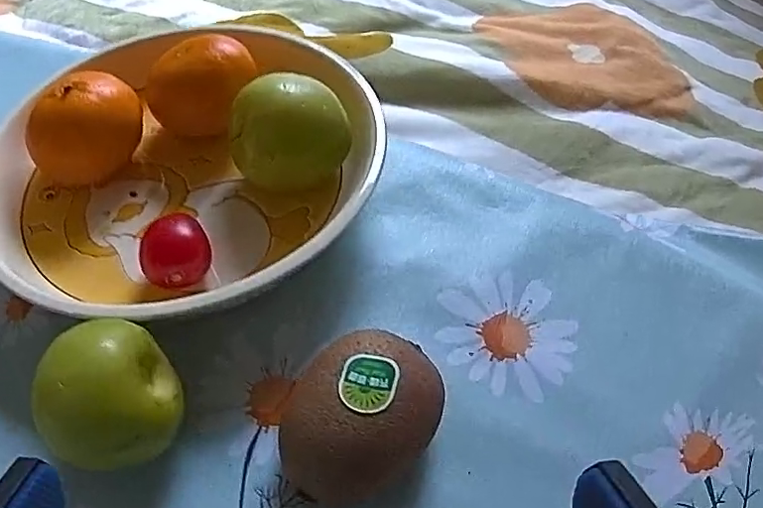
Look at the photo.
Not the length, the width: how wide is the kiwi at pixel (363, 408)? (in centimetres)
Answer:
4.7
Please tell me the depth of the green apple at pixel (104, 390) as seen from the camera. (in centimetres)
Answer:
18.4
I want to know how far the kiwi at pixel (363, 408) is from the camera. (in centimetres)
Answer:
19.0
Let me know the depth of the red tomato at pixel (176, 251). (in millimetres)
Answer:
236
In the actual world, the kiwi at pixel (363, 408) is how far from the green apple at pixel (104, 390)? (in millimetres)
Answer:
82
